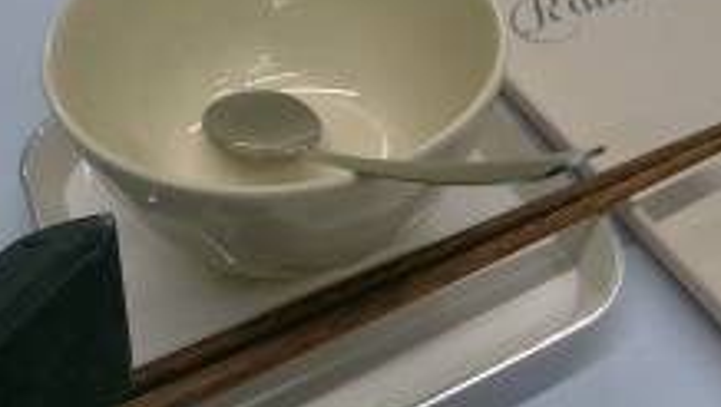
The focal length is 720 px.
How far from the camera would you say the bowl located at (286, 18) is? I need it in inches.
9.5 in
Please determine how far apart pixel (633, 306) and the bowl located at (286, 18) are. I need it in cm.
14.4 cm
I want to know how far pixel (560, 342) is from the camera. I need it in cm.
19.8 cm
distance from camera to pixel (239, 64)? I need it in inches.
9.6 in
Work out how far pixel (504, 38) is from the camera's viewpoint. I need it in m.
0.187 m
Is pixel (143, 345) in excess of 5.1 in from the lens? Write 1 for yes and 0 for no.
1
